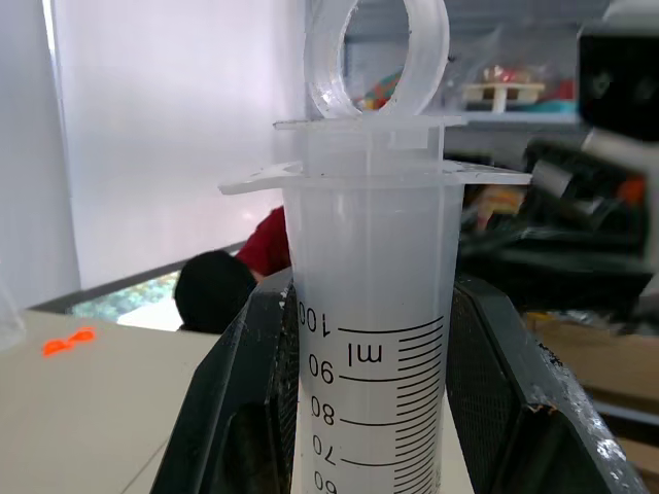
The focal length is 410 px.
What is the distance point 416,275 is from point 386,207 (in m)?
0.01

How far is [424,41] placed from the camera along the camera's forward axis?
73 millimetres

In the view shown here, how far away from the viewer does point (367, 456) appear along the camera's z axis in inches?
3.42

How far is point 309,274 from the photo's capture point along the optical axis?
8.2cm

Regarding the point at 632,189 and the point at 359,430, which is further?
the point at 632,189

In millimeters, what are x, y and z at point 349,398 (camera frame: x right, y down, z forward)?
(4, 31, 83)

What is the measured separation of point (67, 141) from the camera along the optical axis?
2.454 feet

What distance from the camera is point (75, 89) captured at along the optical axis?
2.450ft

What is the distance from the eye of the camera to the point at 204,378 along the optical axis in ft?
0.21

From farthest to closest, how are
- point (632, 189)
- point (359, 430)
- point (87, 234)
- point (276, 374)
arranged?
1. point (87, 234)
2. point (632, 189)
3. point (359, 430)
4. point (276, 374)

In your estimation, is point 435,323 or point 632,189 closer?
point 435,323

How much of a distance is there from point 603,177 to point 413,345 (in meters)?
0.11

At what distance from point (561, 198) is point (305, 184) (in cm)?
10.9

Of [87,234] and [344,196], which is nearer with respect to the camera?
[344,196]

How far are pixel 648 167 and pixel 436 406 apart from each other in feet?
0.37

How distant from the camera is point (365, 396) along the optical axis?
8.2 cm

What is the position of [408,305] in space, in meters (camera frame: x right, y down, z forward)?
(0.015, 0.011, 0.077)

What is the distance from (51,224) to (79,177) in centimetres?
10.7

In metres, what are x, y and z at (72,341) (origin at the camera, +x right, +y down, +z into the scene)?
(-0.339, 0.122, 0.522)

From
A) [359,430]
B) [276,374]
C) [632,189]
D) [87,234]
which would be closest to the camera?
[276,374]

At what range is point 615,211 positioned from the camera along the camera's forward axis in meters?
0.13

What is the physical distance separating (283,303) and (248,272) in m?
0.68

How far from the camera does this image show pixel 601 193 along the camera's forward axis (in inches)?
5.35
